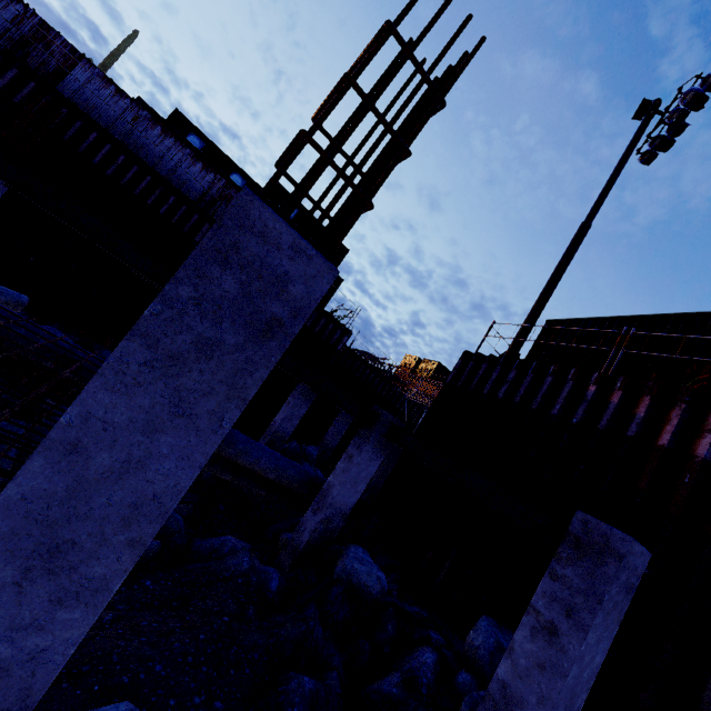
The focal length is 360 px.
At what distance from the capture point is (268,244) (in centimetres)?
171

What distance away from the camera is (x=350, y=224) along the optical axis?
196 cm

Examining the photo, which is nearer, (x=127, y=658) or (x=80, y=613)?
(x=80, y=613)

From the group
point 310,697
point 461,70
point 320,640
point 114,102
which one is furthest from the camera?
point 114,102

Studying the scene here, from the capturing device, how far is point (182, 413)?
5.39 feet

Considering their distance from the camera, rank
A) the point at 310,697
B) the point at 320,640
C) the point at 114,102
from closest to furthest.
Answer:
the point at 310,697 < the point at 320,640 < the point at 114,102

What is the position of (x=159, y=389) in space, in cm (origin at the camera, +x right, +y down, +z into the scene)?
(-87, 15, 158)

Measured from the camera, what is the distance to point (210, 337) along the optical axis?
1.65m

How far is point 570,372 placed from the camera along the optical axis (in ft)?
27.4

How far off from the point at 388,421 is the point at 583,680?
17.0 feet

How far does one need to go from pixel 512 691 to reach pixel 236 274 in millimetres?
5122

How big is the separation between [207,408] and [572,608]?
4.55 meters

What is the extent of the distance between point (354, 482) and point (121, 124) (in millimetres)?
17369

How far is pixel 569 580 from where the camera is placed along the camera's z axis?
13.3ft

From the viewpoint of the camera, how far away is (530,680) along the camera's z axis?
12.5 ft

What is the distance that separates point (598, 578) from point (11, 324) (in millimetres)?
9926

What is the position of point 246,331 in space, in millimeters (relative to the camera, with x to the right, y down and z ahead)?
(-530, -116, 1722)

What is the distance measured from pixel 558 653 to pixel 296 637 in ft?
11.5

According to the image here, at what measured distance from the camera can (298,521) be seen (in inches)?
406

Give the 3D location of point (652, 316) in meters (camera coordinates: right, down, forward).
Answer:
(7.54, -1.00, 9.02)

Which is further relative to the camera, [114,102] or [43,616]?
[114,102]

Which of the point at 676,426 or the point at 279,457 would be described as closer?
the point at 676,426

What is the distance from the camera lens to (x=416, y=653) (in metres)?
5.65
